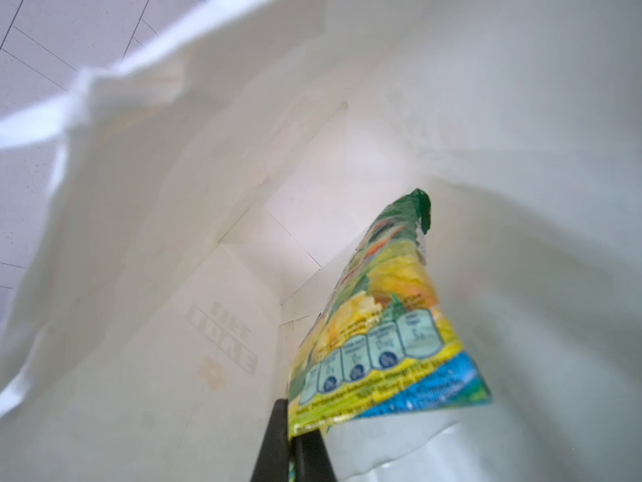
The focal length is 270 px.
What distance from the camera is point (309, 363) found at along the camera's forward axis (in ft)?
0.269

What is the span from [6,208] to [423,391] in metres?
0.639

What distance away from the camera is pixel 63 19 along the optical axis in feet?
1.393

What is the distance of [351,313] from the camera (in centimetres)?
8.2

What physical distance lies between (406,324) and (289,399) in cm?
4.0

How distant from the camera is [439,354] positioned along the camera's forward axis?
0.064 m

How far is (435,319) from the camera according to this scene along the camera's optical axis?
0.070m

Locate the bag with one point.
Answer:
(170,250)

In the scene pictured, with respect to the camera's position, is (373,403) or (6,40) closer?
(373,403)

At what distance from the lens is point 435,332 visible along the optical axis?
0.068m

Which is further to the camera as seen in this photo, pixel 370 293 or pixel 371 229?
pixel 371 229

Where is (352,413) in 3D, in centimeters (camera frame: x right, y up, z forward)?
(0.7, -4.0, 6.6)

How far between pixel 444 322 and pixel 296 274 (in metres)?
0.290

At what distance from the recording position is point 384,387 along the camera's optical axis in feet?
0.213

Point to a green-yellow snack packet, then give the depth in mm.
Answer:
(387, 325), 74 mm

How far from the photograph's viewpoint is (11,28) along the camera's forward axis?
1.248 feet

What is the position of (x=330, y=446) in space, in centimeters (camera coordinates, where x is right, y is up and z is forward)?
(0.9, -18.3, 24.9)

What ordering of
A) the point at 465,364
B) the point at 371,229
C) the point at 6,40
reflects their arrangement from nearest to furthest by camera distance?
the point at 465,364 < the point at 371,229 < the point at 6,40
